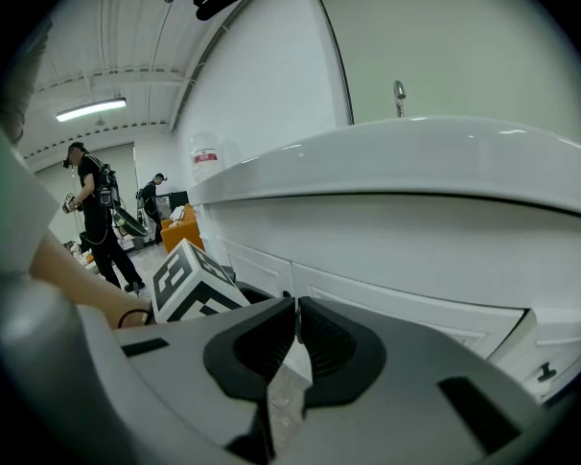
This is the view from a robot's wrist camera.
<question>Tell me how far it is between pixel (x=425, y=181) and pixel (x=265, y=236). (in inches) Just the number.</question>
<answer>8.3</answer>
<question>Guess how far pixel (x=425, y=181) is from the lens. (in inches) Just the number.</question>
<answer>2.6</answer>
<question>Quick one: depth of pixel (x=392, y=223)? (in inches) Just the number.</question>
<answer>4.3</answer>
<question>Along the viewing direction, how far away is pixel (x=360, y=219)? (in inches) Just the number.</question>
<answer>5.0</answer>
<question>What's the camera depth reading for pixel (x=265, y=115)? (in inches) Just the number.</question>
<answer>29.2</answer>
<question>What's the range from the camera to pixel (x=265, y=236)? (in inches) Just the number.</question>
<answer>9.1</answer>
<question>What distance is pixel (x=169, y=172) from the camera at? (in inches) Just the number.</question>
<answer>109.4</answer>
